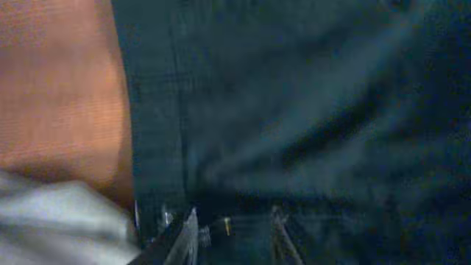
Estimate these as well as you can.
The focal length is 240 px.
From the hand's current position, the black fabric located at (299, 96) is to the right.
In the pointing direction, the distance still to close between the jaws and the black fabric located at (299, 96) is 130 millimetres.
